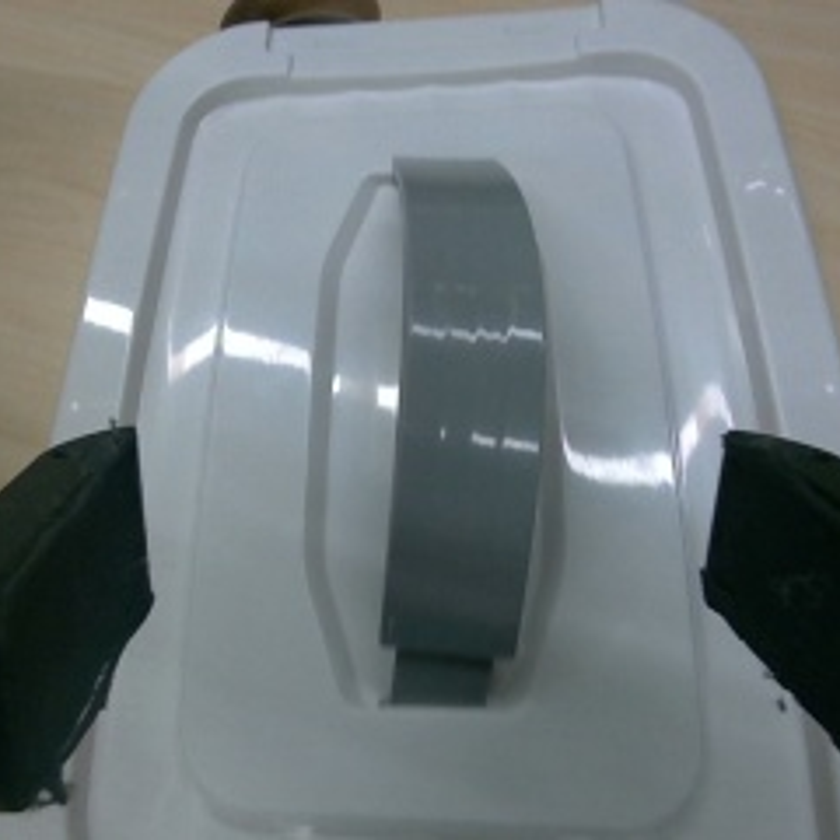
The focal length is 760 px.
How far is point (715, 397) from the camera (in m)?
0.167
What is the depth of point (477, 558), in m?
0.129
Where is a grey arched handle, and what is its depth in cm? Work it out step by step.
Pixel: (467, 428)
Edge pixels: (395, 431), (545, 436)
Apparent size = √((545 − 395)² + (436 − 431)²) = 150 px
Real size ≈ 2.5 cm
Distance = focal length × real size / apparent size = 760 × 2.5 / 150 = 12.7 cm
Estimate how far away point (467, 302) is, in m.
0.134
